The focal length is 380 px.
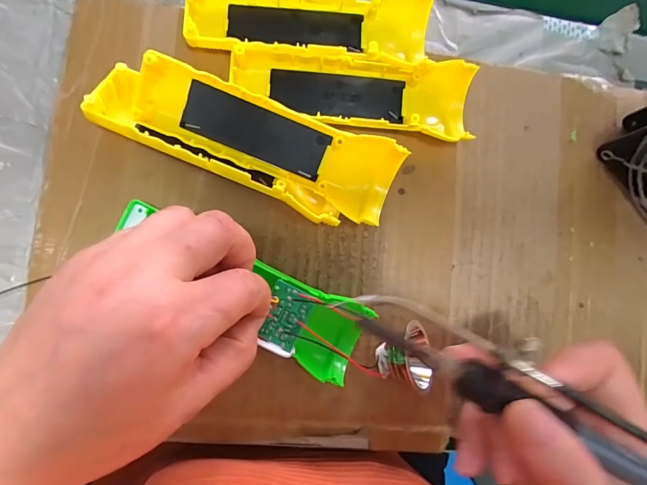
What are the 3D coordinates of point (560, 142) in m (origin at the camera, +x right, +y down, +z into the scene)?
(0.185, -0.078, 0.299)

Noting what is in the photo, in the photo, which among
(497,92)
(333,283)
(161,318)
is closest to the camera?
(161,318)

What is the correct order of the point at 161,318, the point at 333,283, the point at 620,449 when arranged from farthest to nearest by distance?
1. the point at 333,283
2. the point at 620,449
3. the point at 161,318

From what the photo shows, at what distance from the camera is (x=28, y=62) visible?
0.249 meters

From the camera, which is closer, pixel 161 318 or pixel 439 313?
pixel 161 318

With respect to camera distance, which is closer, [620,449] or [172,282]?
[172,282]

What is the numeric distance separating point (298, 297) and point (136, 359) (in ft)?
0.350

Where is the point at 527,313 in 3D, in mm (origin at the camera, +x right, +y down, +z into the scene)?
(150, 52, 282)

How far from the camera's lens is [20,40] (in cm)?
24.9

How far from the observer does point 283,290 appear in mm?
230

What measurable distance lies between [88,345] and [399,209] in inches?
7.93

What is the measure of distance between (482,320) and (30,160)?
1.052ft

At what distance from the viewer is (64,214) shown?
239mm

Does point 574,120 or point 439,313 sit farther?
point 574,120

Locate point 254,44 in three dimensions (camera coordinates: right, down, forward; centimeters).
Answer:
(-4.4, -12.7, 24.6)

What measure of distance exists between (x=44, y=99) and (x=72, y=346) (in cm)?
19.3

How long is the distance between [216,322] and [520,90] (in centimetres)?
28.2

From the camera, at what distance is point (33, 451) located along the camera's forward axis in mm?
135

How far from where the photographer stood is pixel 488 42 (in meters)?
0.302

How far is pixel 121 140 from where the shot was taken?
0.810ft

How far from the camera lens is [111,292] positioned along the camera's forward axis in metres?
0.141

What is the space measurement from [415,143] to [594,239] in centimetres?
15.9

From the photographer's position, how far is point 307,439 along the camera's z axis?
25.7cm
